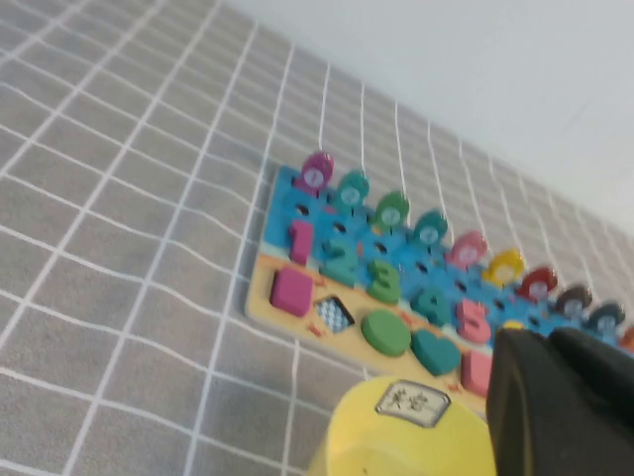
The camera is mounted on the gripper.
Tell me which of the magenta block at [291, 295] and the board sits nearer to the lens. magenta block
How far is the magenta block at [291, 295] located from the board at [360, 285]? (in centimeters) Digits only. 7.1
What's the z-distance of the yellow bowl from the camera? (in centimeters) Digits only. 32.4
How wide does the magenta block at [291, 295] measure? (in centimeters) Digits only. 2.5
